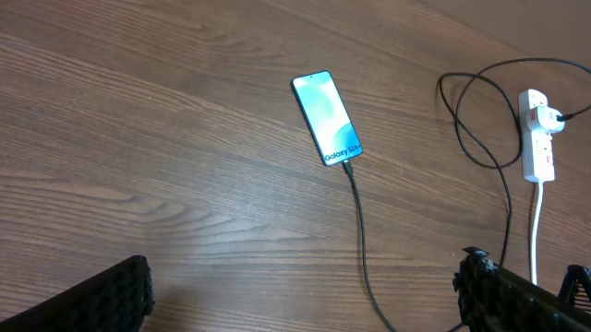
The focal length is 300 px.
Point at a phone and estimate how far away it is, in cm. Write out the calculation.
Location: (315, 87)
Edges: (309, 74), (345, 159)
Size in pixels = √((345 - 309)² + (159 - 74)²) = 92 px
Physical size ≈ 15.5 cm
Depth = focal length × physical size / size in pixels = 300 × 15.5 / 92 = 50.5 cm
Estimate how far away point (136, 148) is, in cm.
40.7
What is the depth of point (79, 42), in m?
0.413
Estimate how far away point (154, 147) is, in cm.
41.5
